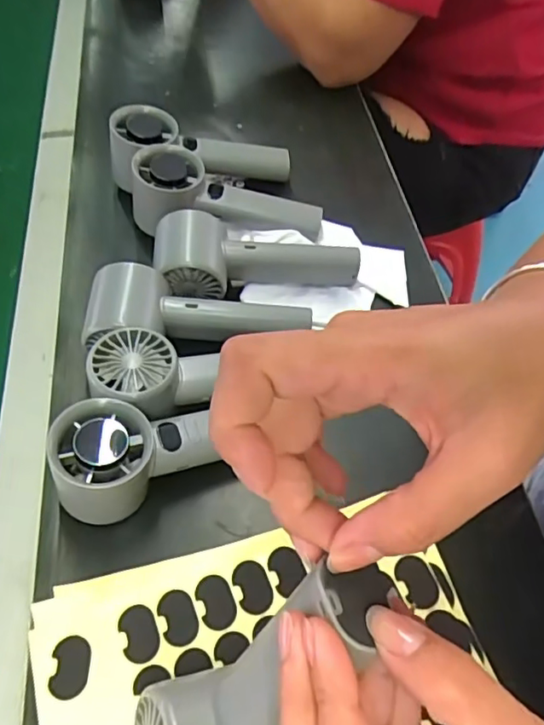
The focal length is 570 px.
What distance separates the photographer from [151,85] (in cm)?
60.1

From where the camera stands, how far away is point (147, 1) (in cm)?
70.2

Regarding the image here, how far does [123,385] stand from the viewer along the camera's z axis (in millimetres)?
349

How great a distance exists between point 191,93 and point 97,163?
19.1 centimetres

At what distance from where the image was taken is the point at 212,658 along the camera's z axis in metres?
0.305

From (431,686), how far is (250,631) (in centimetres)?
17.5

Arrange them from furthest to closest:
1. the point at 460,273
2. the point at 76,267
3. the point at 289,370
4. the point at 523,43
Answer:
the point at 460,273
the point at 523,43
the point at 76,267
the point at 289,370

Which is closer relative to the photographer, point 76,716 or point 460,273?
point 76,716

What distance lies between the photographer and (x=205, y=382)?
14.92 inches

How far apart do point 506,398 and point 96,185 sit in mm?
443

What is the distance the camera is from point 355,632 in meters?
0.173

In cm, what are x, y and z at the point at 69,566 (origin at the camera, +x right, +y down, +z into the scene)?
(-12.0, 12.1, 34.0)

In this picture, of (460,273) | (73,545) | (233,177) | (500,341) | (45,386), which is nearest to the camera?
(500,341)

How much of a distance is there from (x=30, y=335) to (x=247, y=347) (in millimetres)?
313

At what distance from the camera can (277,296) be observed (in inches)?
18.15

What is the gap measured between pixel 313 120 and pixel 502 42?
1.162ft

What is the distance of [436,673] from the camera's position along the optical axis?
157 mm

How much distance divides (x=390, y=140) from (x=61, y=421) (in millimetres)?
584

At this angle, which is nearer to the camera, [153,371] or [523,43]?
[153,371]

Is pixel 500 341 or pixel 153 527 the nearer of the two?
pixel 500 341

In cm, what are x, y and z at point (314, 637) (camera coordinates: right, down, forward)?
(1.2, 8.1, 16.8)

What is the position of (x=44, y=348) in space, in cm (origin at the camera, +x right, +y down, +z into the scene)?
(-16.5, -1.1, 41.5)

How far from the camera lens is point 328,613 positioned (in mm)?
176
